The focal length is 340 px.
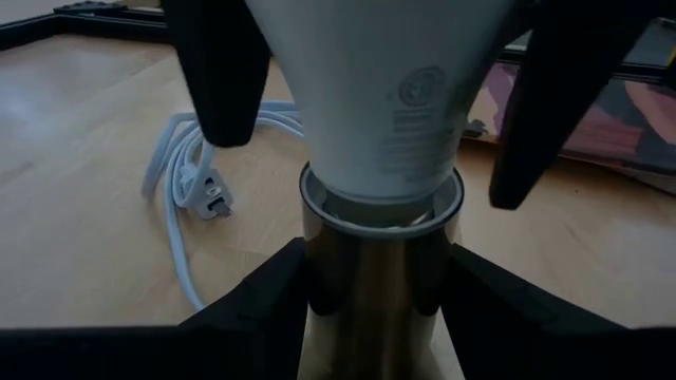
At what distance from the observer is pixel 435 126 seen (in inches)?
2.29

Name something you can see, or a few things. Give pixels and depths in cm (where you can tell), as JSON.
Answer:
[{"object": "white power cord", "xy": [195, 185]}, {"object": "lightbulb", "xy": [387, 100], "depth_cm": 5.3}, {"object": "brass-coloured socket collar", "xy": [375, 263], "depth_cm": 7.2}]

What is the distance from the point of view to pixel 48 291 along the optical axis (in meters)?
0.143

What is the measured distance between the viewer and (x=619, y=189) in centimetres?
22.9

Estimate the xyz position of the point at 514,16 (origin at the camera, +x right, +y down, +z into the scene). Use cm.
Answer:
(2.5, -2.5, 4.8)

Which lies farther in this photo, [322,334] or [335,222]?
[322,334]

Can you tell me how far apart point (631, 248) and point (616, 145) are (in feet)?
0.275

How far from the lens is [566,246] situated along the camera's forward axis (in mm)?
183

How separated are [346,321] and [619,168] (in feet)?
0.777

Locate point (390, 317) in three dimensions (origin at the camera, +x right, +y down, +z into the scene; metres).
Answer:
(0.012, 0.030, 0.084)

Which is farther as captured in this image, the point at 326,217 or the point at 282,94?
the point at 282,94

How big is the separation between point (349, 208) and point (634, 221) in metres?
0.221

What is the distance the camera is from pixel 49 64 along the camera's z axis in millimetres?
350

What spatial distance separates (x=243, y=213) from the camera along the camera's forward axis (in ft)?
0.619

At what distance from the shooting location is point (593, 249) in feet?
0.599

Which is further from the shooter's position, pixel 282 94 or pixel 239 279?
pixel 282 94

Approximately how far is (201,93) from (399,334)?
0.074 metres

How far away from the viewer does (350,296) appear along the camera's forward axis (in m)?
0.081
